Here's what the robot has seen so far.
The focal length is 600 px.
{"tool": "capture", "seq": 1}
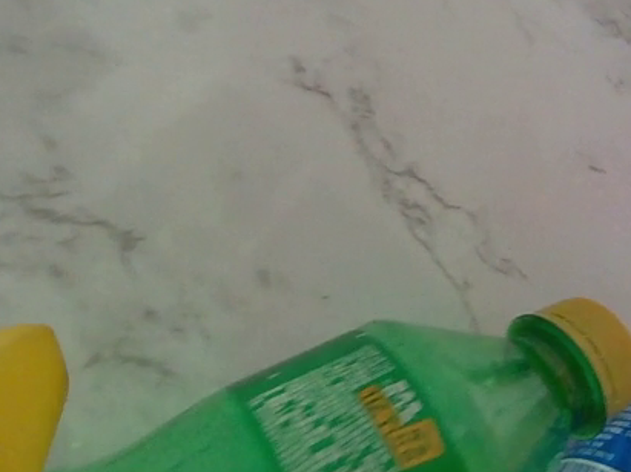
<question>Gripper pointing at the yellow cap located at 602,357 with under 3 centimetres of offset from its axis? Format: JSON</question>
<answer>{"estimate": false}</answer>
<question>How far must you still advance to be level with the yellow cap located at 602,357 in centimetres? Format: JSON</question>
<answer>{"estimate_cm": 3.3}</answer>
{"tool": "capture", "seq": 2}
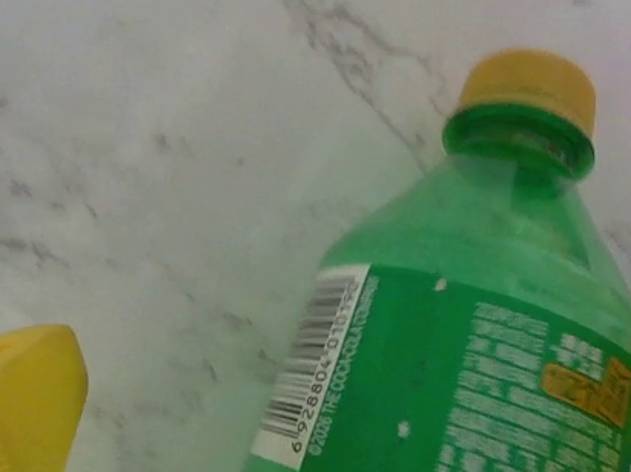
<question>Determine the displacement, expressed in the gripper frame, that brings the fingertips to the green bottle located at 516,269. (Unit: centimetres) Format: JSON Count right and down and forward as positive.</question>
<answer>{"right_cm": 2.2, "down_cm": -1.7, "forward_cm": 0.3}</answer>
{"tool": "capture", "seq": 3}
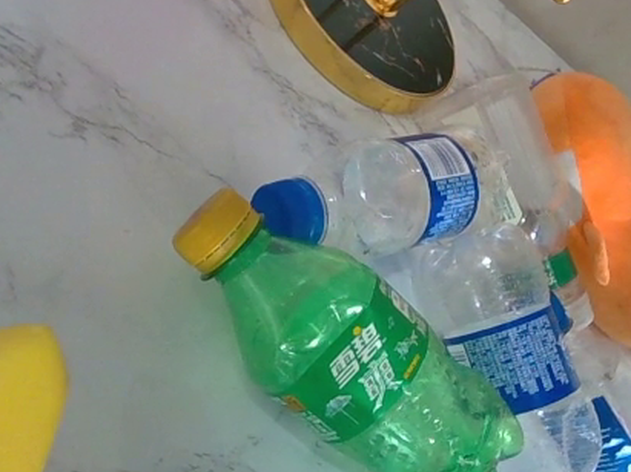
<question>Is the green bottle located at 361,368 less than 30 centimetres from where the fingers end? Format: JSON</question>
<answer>{"estimate": true}</answer>
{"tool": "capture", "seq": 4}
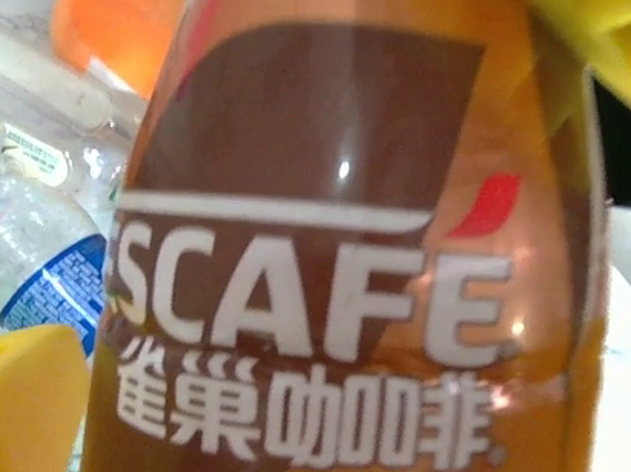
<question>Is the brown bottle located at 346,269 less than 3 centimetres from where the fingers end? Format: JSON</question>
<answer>{"estimate": false}</answer>
